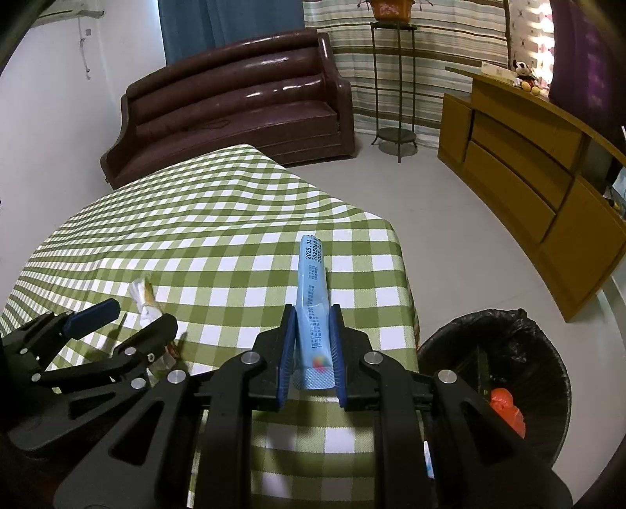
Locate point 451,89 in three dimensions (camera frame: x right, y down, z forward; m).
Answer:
(0.930, -1.107, 1.151)

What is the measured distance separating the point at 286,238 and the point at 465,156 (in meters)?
1.404

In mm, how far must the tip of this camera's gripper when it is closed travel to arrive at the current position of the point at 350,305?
26

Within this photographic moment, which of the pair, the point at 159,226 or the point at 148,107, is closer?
the point at 159,226

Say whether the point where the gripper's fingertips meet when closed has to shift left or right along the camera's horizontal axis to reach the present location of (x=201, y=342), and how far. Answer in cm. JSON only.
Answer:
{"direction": "left", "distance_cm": 7.5}

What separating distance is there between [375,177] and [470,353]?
1261 millimetres

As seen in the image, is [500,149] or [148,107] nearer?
[500,149]

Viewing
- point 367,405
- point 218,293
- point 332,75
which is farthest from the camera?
point 332,75

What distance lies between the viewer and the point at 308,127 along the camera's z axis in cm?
133.2

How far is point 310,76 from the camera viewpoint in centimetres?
149.4

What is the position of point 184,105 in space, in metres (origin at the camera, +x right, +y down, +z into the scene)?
(-1.054, -1.202, 1.489)

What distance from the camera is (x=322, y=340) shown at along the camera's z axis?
113 mm

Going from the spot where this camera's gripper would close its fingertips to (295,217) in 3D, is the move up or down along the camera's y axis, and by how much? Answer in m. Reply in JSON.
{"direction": "up", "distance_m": 0.071}

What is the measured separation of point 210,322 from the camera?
5.81 inches

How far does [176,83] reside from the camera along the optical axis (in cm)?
137.4

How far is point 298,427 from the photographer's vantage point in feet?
0.318

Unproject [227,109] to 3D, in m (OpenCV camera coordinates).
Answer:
(-0.646, -1.074, 1.495)

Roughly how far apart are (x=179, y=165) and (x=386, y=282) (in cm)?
44.6

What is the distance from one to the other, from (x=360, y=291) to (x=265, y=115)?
161.8 centimetres

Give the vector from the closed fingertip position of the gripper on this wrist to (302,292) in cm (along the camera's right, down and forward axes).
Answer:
(-0.7, -1.5, 0.0)

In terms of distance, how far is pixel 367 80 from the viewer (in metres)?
1.450

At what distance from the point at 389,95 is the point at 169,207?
1.707m

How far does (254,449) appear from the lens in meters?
0.088

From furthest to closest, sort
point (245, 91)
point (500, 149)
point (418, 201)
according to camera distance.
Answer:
1. point (245, 91)
2. point (418, 201)
3. point (500, 149)

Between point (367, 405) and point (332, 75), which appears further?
point (332, 75)

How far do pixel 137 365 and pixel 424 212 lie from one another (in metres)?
1.210

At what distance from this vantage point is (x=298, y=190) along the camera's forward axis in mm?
300
